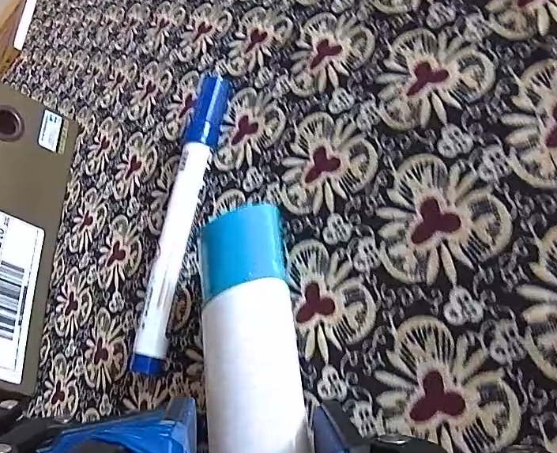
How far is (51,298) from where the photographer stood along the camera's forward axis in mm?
332

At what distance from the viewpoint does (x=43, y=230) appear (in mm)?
341

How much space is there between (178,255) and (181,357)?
0.134ft

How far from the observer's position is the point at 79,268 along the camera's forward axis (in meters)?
0.315

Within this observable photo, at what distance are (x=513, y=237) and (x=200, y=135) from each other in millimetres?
146

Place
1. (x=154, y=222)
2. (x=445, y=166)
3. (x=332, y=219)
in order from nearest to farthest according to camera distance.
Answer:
(x=445, y=166), (x=332, y=219), (x=154, y=222)

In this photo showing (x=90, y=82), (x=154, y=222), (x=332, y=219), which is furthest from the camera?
(x=90, y=82)

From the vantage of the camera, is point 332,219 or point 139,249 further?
point 139,249

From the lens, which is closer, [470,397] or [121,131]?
[470,397]

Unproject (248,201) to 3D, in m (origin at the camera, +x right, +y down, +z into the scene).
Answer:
(-0.012, -0.010, 0.229)

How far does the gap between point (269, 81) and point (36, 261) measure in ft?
0.598

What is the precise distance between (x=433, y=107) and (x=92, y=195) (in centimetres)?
22.5

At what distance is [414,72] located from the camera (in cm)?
18.8

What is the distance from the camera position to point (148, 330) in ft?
0.739

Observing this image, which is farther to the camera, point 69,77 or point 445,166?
point 69,77

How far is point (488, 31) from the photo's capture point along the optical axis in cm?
17.1

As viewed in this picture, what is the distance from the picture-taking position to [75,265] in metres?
0.321

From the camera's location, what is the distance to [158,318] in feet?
0.744

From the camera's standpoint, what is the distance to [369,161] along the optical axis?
0.623 feet

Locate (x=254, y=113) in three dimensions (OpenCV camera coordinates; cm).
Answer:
(-1.0, -4.7, 24.5)

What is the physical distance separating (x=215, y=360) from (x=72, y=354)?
151mm

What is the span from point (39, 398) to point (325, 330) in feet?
0.675

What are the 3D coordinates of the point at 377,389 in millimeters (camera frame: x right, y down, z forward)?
(28, 45, 158)
